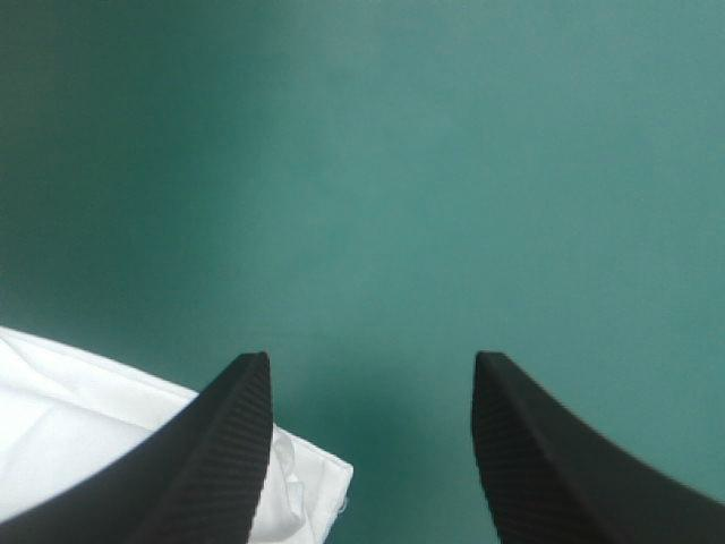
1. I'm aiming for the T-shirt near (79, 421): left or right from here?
left
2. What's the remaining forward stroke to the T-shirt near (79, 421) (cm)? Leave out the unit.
8.5
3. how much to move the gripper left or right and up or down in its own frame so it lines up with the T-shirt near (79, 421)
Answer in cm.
left by 11.5; down by 7.3
